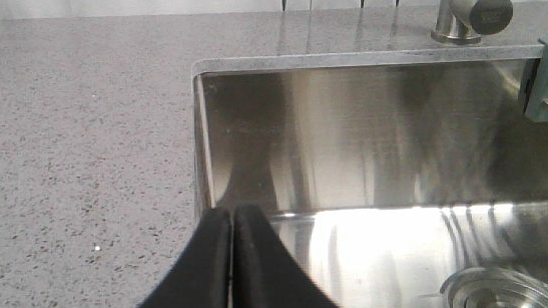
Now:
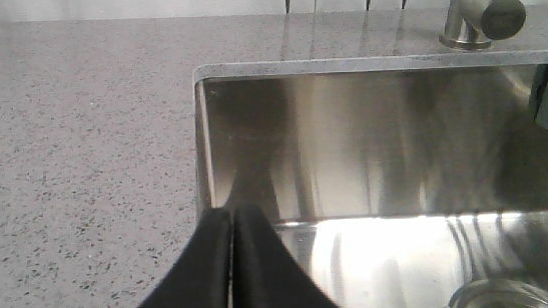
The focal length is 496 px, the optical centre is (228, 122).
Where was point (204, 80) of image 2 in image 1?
[203, 75]
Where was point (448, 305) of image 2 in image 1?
[439, 291]
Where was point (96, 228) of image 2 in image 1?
[100, 209]
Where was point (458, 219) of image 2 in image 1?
[451, 210]
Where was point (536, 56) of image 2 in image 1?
[525, 51]
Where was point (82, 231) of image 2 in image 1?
[87, 212]
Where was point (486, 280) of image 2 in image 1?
[477, 268]
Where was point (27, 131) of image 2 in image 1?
[32, 122]
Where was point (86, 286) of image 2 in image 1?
[91, 260]
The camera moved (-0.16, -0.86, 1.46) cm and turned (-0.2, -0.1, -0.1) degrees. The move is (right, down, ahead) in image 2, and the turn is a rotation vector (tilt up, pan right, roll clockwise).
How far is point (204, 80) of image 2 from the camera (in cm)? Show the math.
Match in image 1: (203, 75)
Lens distortion: small
Corrected for the turn = (203, 75) rotated by (0.2, 0.1, 0.1) degrees = (204, 73)
Shift in y = 73 - 80 = -7 px, too small to triangulate
Estimated depth ~ 48.5 cm
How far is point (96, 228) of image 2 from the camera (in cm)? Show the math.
Match in image 1: (100, 209)
Lens distortion: small
Corrected for the turn = (100, 209) rotated by (0.2, 0.1, 0.1) degrees = (101, 207)
Shift in y = 207 - 228 = -21 px
Pixels from centre = 207 - 122 = 85 px
Depth = (focal length * move down - pixels from centre * move ahead) / shift = (496 * (-0.86) - 85 * 1.46) / (-21) = (-426.56 - 124.1) / (-21) = -550.66 / (-21) = 26.2 cm
